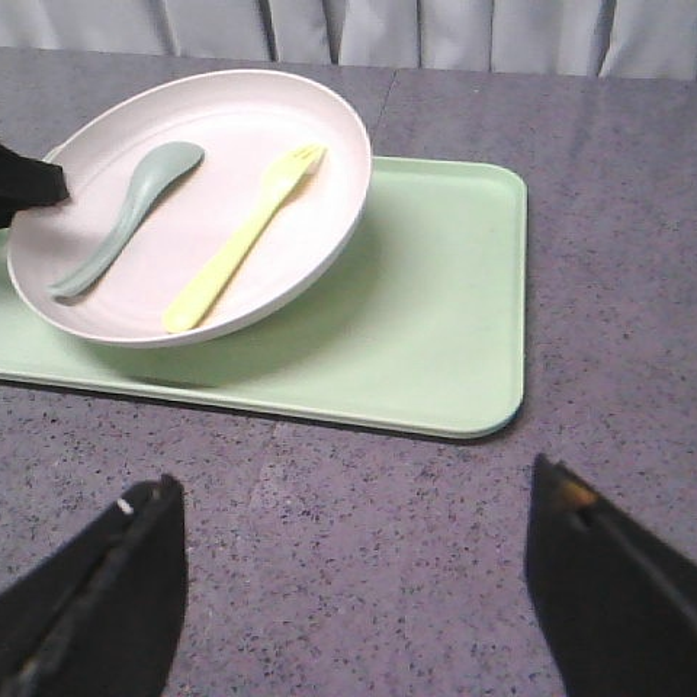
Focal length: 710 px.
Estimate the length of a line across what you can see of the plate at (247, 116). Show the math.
True size ≈ 22.3 cm
Opposite edges: (20, 296), (363, 124)
Size in pixels = √((363 - 20)² + (296 - 124)²) = 384 px
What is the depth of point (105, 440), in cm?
38.2
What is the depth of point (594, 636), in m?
0.09
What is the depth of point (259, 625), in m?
0.30
